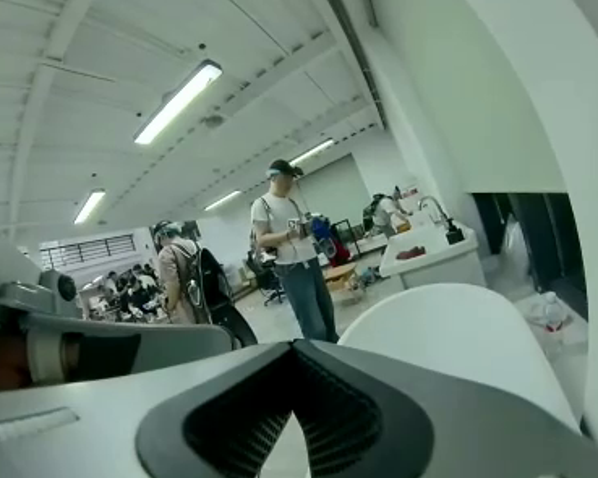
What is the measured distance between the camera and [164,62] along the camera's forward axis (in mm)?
1683

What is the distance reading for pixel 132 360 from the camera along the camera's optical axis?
9.5 cm

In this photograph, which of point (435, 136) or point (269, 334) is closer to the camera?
point (435, 136)

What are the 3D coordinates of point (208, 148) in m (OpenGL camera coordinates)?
(-1.430, 1.419, -3.548)

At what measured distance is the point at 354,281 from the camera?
132.38 inches

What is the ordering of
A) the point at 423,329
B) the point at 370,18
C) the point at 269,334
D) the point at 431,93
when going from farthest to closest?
the point at 269,334 → the point at 370,18 → the point at 431,93 → the point at 423,329

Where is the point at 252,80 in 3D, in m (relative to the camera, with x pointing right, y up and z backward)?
(-0.529, 1.785, -2.406)

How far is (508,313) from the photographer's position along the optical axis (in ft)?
2.27

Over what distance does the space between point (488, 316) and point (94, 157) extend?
3.95 m

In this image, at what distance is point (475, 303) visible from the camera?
85.9 centimetres

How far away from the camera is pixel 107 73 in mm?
1488

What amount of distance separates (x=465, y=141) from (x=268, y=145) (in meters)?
3.79

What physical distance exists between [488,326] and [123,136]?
3.58m

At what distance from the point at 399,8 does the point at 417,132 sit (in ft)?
3.08

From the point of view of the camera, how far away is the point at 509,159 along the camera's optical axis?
70.2 centimetres

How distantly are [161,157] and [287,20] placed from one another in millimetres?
2599

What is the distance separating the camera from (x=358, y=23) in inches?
65.21

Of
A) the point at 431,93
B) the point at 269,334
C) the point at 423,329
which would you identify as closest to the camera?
the point at 423,329

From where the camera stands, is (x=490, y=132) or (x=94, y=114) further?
(x=94, y=114)

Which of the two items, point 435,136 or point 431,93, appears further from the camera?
point 435,136

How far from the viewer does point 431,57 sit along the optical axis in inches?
37.07

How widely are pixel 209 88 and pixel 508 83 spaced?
2.67 m

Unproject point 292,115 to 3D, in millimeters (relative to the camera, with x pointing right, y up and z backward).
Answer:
(-101, 1962, -3610)
